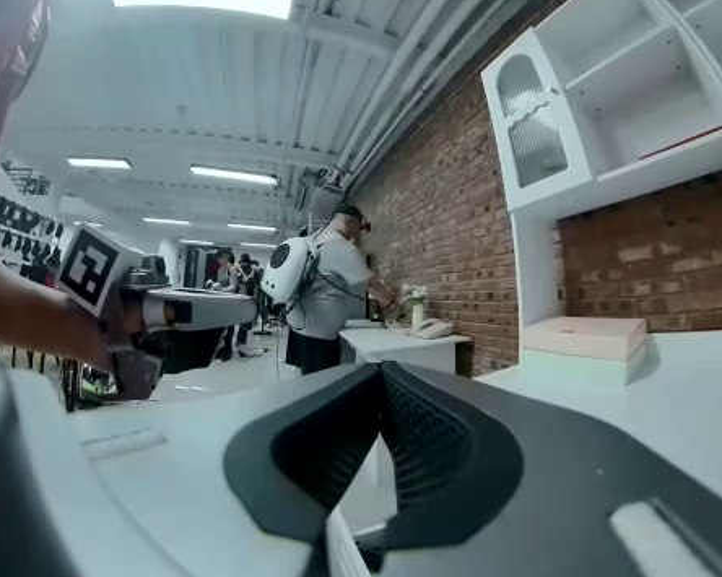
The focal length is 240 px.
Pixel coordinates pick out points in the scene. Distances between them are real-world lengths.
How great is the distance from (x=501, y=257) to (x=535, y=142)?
62.7 centimetres

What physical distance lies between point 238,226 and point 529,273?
497.3 cm

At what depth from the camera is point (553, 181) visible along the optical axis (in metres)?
0.544

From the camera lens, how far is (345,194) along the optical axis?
3.788 meters

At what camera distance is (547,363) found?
0.606 m

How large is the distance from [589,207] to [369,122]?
1.998 meters

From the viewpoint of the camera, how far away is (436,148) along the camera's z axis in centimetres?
157.1

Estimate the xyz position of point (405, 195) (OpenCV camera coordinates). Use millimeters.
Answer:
(387, -807, 2021)

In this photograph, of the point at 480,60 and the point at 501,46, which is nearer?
the point at 501,46

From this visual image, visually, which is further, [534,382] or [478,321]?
[478,321]

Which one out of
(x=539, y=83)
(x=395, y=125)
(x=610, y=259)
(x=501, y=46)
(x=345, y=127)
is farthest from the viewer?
(x=345, y=127)

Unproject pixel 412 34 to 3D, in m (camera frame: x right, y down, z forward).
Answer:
(0.279, -1.504, 0.985)

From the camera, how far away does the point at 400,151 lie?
2102mm

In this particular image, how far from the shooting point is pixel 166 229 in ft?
14.702

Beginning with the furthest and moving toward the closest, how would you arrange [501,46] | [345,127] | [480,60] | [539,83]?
[345,127] > [480,60] > [501,46] > [539,83]

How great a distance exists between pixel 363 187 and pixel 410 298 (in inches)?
82.87

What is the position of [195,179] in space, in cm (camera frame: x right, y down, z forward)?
(-299.5, -182.1, 371.9)

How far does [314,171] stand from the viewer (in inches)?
138.71

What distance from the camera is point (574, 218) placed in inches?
28.81

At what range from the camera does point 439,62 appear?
3.989 ft

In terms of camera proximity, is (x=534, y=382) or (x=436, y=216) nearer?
(x=534, y=382)

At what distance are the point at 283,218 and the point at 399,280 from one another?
324.3 centimetres

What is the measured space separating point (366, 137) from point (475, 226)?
160.5 cm
